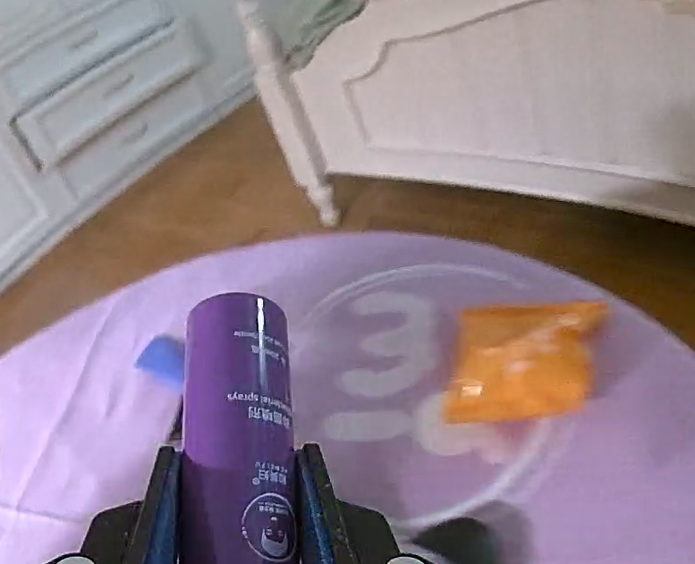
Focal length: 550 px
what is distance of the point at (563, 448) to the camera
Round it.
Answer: Approximately 20 cm
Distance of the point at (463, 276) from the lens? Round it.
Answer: Approximately 29 cm
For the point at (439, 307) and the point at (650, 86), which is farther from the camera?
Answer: The point at (650, 86)
